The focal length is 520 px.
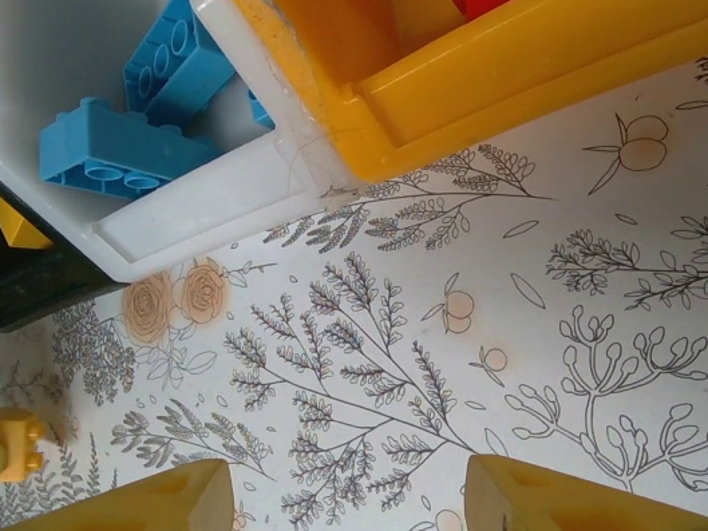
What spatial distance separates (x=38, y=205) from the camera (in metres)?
0.189

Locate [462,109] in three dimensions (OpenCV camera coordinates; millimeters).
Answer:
(27, -39, 133)

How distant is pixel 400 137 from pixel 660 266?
7.6cm

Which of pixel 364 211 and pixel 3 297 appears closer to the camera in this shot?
pixel 364 211

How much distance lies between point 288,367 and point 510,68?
0.132 metres

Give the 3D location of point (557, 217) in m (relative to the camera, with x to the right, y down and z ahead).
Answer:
(0.059, -0.014, 0.153)

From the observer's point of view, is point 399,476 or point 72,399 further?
point 72,399

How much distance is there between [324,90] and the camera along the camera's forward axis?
0.134 metres

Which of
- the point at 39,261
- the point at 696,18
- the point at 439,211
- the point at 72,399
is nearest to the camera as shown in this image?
the point at 696,18

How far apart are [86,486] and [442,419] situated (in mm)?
214

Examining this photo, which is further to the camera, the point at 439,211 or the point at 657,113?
the point at 439,211

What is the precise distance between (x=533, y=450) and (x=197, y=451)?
0.147 m

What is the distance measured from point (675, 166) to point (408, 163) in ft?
0.227

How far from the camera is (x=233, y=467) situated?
0.215m

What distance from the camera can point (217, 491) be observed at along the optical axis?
0.083 metres

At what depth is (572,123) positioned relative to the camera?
0.501 ft

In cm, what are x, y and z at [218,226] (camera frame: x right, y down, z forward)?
(-4.7, -1.3, 17.9)

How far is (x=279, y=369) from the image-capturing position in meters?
0.205

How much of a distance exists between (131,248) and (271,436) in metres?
0.092

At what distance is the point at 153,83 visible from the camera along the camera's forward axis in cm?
21.3

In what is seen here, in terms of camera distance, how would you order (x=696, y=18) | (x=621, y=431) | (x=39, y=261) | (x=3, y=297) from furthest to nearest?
(x=3, y=297)
(x=39, y=261)
(x=621, y=431)
(x=696, y=18)

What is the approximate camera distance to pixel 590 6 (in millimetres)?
113

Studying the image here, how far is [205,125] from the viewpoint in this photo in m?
0.230
